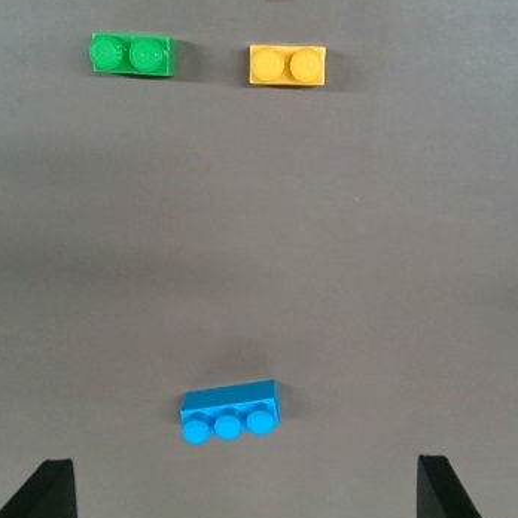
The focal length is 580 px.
Please state the horizontal and vertical adjustment that aligns the gripper's axis with the green brick near <118, 52>. Measure in cm. Answer in a sentence. Shift it 12.6 centimeters to the left and 19.4 centimeters up.
For the fingers to point straight at the yellow block near <276, 64>, how much horizontal and vertical travel is needed in cm? Answer in a sentence. 0.2 centimeters to the right and 18.4 centimeters up should do it.
Give me the depth of the yellow block near <276, 64>. Measure in cm. Answer in a sentence. The camera is 46.7 centimeters from the yellow block near <276, 64>.
If the hand keeps moving straight where it points, how far until the fingertips are level with the green brick near <118, 52> in cm? Tell me briefly. The green brick near <118, 52>: 31.8 centimeters.
